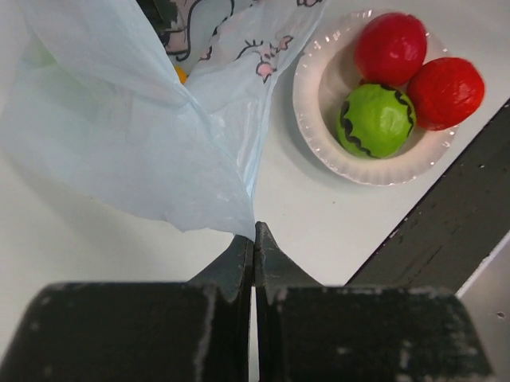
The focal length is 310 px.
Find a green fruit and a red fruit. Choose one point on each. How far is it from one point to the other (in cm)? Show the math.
Green fruit: pixel (376, 122), depth ≈ 31.5 cm
Red fruit: pixel (390, 52), depth ≈ 32.0 cm
Difference in the image plane ≈ 7.6 cm
Depth difference = 32.0 - 31.5 = 0.5 cm
Straight-line distance = √(difference in the image plane² + depth difference²) = √(7.6² + 0.5²) = 7.6 cm
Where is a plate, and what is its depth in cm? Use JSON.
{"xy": [327, 76], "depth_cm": 37.4}
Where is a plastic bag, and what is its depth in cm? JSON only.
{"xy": [73, 103], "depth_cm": 32.8}
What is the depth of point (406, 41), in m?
0.317
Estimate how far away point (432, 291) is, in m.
0.034
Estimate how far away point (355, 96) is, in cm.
33.1
